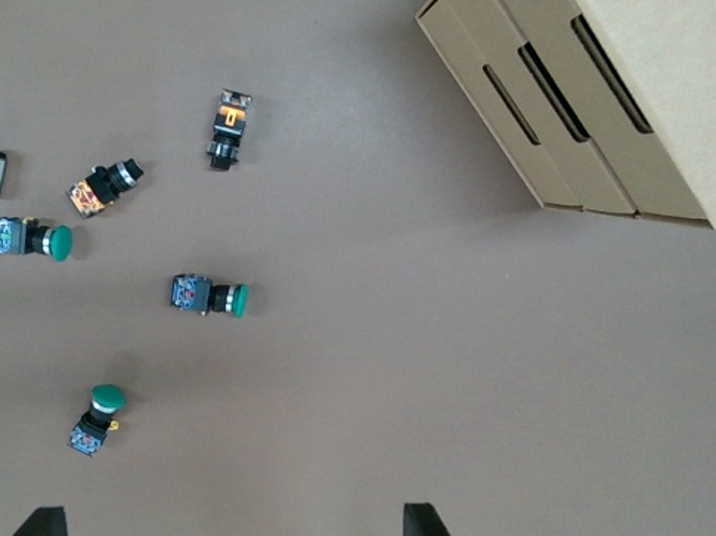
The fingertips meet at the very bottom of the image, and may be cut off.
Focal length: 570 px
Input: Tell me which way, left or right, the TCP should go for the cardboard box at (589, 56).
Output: Right
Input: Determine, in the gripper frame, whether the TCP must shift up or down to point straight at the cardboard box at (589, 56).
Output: Up
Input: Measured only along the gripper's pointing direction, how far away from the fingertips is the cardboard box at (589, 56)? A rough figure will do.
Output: Approximately 9 inches
